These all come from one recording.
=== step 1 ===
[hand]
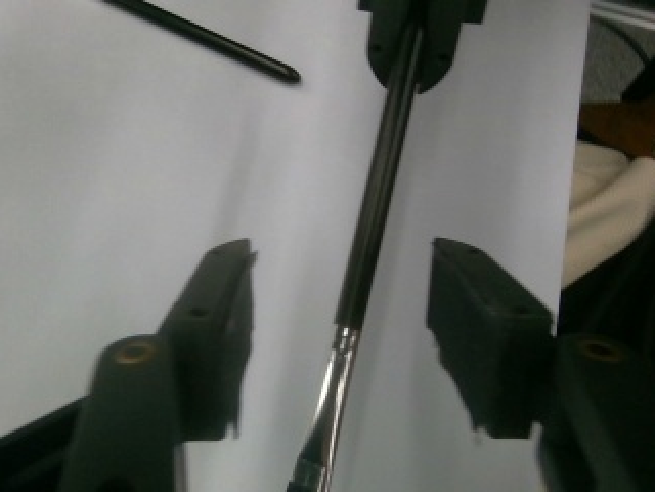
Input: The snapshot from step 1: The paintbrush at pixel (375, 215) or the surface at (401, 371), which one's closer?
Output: The paintbrush at pixel (375, 215), I think.
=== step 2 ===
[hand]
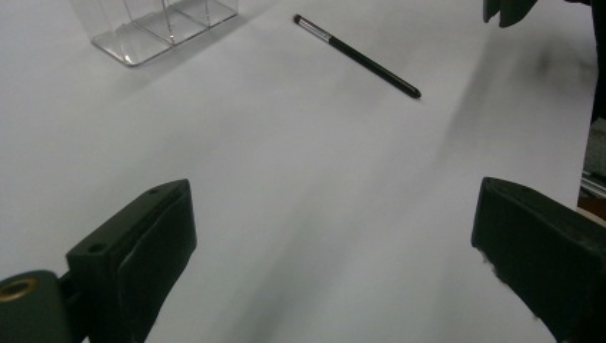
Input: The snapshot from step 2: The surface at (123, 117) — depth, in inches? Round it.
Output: Roughly 9 inches.
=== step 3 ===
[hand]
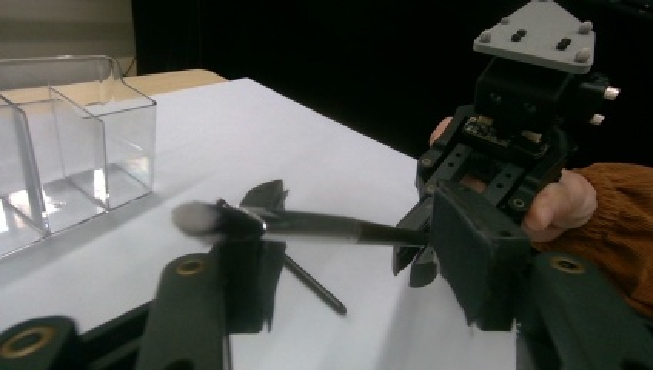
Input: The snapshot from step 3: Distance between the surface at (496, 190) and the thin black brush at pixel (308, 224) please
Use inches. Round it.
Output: I get 6 inches.
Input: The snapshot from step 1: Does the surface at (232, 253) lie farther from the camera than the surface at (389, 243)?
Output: No.
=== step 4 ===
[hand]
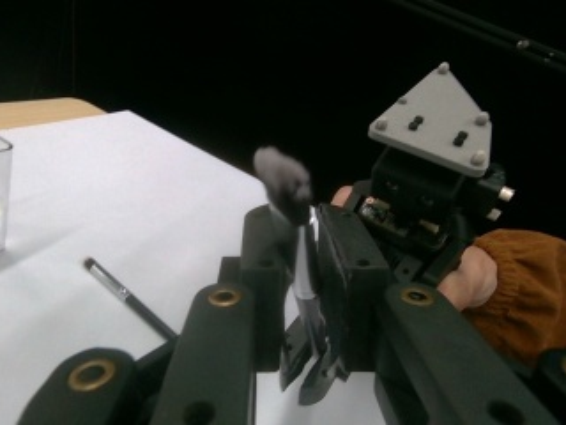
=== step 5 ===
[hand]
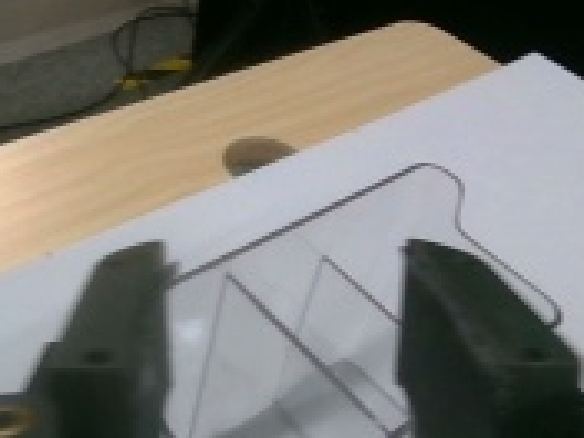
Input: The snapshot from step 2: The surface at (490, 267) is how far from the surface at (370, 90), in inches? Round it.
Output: roughly 6 inches
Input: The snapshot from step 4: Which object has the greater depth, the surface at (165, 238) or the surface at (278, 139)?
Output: The surface at (278, 139) is deeper.
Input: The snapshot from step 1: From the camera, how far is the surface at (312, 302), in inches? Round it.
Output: 7 inches or so.
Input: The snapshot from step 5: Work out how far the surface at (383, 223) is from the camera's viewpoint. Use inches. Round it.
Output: Maybe 9 inches.
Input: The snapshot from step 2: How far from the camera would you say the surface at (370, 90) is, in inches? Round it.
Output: The camera is 10 inches from the surface at (370, 90).
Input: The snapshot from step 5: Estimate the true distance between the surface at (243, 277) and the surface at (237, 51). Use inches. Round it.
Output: 52 inches or so.
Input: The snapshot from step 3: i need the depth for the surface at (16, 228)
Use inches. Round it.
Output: Maybe 8 inches.
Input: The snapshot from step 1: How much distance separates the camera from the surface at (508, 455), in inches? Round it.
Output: It's roughly 7 inches from the lens.
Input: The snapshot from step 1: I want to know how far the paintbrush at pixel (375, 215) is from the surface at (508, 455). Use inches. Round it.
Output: It's about 5 inches.
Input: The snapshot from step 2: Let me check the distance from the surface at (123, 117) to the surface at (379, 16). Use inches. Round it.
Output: roughly 11 inches
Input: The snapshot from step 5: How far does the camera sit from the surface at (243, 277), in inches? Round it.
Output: Estimated at 7 inches.
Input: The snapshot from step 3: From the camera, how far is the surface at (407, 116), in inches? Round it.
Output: That's 40 inches.
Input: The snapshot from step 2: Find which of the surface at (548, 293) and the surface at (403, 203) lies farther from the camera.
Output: That would be the surface at (403, 203).
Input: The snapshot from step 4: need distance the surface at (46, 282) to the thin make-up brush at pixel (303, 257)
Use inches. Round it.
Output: It comes to 10 inches.
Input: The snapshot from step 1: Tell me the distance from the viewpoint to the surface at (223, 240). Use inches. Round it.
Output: Close to 7 inches.
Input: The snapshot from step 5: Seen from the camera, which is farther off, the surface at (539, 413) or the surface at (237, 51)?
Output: The surface at (237, 51) is deeper.
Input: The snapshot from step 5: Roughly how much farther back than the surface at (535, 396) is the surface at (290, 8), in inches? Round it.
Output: I'd say 55 inches.
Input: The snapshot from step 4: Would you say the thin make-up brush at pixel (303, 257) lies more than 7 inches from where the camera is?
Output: No.
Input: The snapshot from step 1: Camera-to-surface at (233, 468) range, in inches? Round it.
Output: Estimated at 6 inches.
